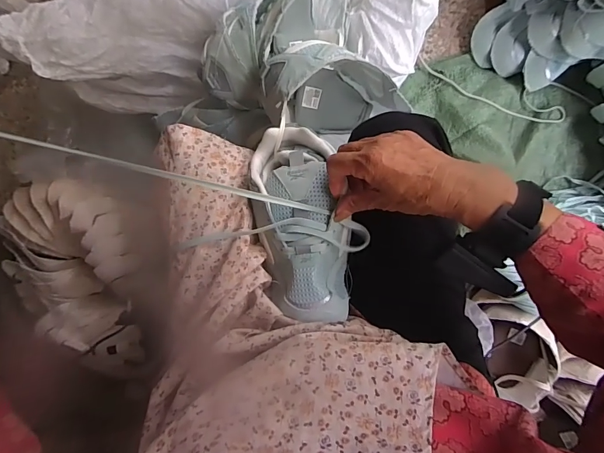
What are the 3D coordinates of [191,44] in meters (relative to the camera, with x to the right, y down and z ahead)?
(-0.171, -0.280, 0.580)

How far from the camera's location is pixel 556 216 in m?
0.293

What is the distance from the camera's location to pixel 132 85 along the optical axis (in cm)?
65.0

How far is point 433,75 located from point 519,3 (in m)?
0.184

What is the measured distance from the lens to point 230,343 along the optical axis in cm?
38.2

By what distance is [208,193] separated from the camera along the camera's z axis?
41.4cm

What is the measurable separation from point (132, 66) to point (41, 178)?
30.1 cm

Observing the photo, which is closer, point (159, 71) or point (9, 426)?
point (9, 426)

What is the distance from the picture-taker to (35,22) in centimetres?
54.0

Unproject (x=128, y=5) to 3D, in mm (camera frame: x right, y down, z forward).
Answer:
(-250, -318, 542)

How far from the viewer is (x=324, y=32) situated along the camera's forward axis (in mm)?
568

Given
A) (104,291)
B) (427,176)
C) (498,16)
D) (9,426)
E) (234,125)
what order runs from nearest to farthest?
(427,176), (9,426), (234,125), (498,16), (104,291)

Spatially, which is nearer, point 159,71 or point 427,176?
point 427,176

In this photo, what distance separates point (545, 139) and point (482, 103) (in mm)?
151

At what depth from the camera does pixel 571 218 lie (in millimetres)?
291

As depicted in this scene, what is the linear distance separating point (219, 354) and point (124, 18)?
1.639 ft

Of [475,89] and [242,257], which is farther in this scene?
[475,89]

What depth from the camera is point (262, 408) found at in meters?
0.304

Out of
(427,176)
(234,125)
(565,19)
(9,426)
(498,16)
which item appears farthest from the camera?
(498,16)

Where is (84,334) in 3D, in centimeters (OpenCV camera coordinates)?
(-42.4, 21.1, 73.6)

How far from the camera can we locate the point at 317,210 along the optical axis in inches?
15.42

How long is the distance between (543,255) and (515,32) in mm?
624

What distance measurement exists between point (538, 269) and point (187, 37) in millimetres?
556
